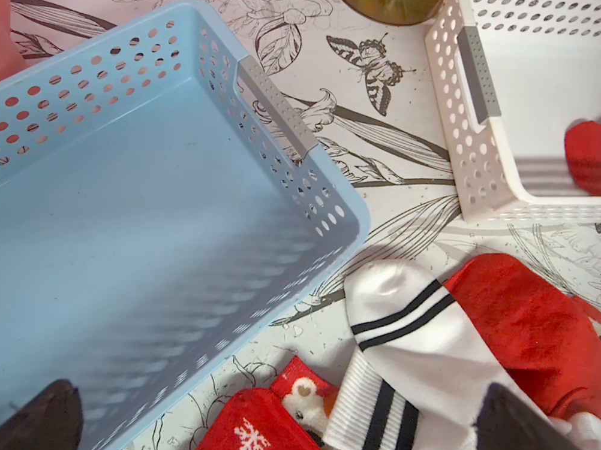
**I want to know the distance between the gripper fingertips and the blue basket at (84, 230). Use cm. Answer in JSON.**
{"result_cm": 26.3}

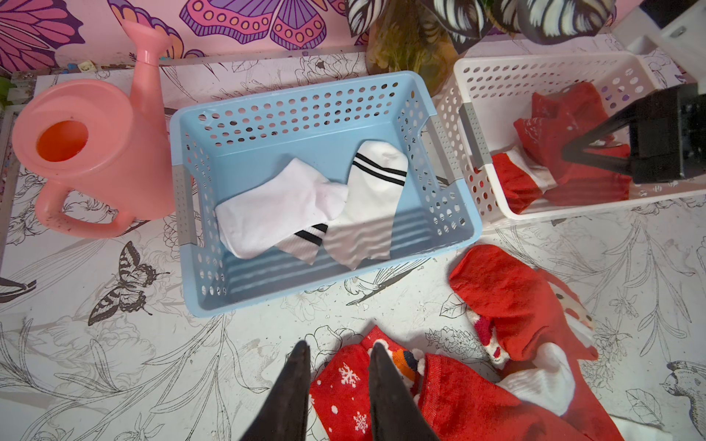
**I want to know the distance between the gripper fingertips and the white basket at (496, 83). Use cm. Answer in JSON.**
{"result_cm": 42.7}

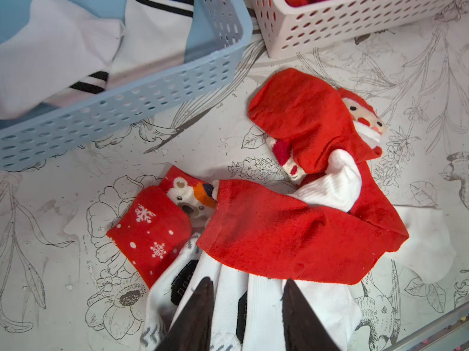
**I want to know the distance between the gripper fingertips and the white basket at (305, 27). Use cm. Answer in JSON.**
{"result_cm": 24.5}

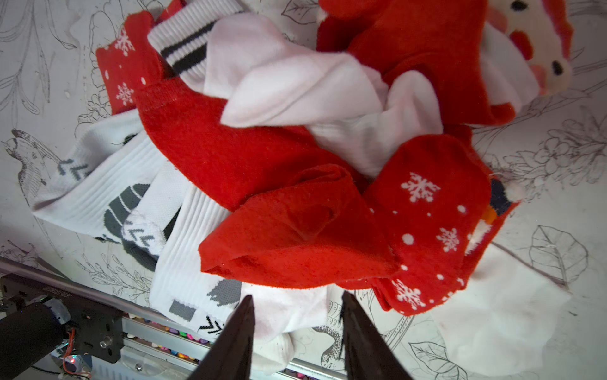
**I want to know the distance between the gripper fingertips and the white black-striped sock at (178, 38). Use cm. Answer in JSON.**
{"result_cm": 18.1}

